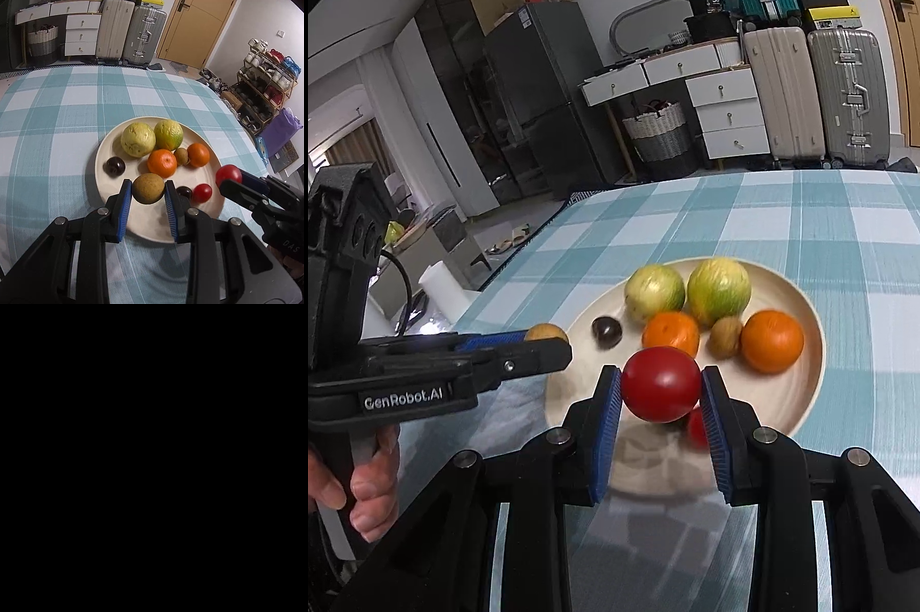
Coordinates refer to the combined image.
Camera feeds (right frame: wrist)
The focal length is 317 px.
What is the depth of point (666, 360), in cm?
12.1
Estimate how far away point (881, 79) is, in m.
0.989
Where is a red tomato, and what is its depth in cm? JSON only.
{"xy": [662, 384], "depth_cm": 11.6}
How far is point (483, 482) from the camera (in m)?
0.062
